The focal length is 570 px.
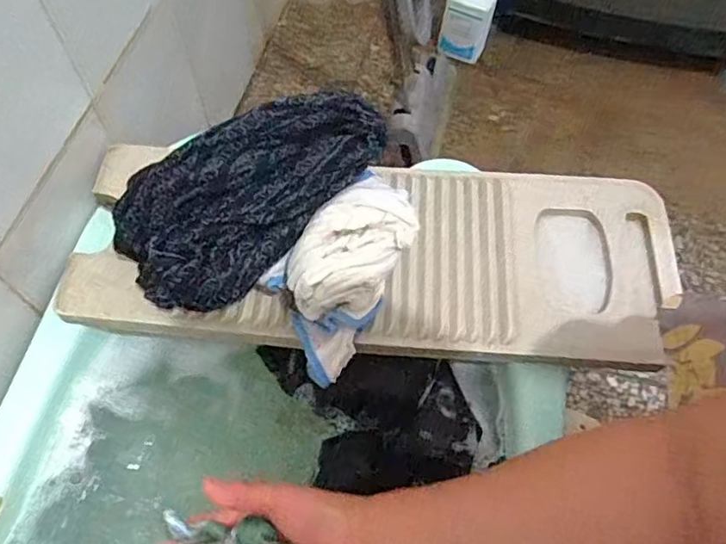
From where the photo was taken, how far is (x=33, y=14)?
19.13 inches

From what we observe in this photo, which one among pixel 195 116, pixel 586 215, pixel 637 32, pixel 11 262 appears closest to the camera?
pixel 11 262

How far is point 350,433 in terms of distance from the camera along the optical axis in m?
0.541

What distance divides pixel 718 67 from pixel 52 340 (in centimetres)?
122.5

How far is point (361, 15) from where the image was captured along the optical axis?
1.144 m

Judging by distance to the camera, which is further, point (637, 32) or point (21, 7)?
point (637, 32)

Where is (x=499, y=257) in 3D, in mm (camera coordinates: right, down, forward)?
(136, -14, 576)

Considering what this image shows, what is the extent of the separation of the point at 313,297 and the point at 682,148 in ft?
2.771

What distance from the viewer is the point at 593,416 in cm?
76.7

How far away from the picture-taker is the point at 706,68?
109.3cm

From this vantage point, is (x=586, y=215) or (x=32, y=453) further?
(x=586, y=215)

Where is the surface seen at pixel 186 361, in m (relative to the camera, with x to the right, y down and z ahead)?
(-0.179, 0.091, 0.572)

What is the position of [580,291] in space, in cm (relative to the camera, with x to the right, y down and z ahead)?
(21.1, 1.9, 56.4)

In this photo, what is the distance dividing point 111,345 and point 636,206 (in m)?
0.556

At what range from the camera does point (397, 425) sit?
53.5 centimetres

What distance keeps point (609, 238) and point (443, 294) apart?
0.608ft

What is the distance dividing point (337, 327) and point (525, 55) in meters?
0.803

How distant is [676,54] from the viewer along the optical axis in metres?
1.078

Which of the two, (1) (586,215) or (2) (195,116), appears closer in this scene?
(1) (586,215)

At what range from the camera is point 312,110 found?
0.497 meters

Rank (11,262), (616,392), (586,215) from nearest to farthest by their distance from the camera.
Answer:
(11,262) → (586,215) → (616,392)

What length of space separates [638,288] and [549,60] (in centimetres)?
68.7

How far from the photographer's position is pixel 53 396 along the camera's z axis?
541 millimetres
